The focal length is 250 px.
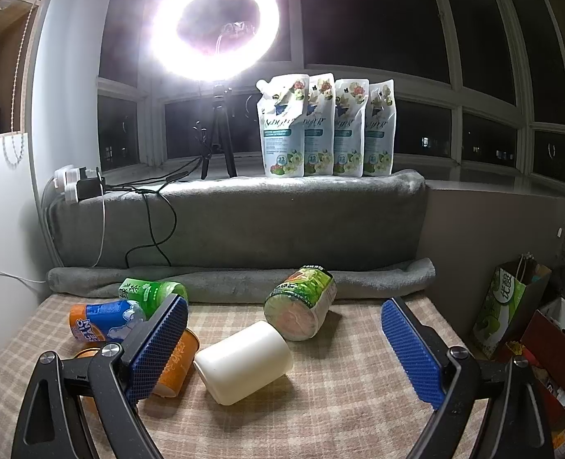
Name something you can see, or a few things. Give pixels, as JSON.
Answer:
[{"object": "bag", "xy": [508, 310]}, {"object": "ring light", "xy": [215, 22]}]

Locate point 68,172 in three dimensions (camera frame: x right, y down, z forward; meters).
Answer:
(-0.461, -0.122, 0.389)

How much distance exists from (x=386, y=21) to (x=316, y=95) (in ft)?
3.273

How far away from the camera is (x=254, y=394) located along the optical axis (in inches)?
9.88

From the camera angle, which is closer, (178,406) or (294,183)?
(178,406)

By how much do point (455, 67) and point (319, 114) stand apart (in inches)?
46.46

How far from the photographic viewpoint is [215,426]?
204mm

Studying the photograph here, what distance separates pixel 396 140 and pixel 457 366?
126.3 centimetres

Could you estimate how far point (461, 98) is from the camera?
0.991 m

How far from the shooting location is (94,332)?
0.902 feet

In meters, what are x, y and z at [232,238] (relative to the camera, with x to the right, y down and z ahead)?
(-0.086, 0.016, 0.432)

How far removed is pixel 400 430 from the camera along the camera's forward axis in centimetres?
18.1

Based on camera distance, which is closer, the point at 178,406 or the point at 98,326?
the point at 178,406

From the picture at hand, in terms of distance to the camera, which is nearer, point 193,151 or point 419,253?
point 419,253

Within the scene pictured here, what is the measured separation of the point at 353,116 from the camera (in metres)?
0.480

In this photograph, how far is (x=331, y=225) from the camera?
42.8 centimetres

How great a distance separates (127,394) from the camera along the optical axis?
54mm

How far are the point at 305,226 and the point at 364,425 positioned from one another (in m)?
0.317
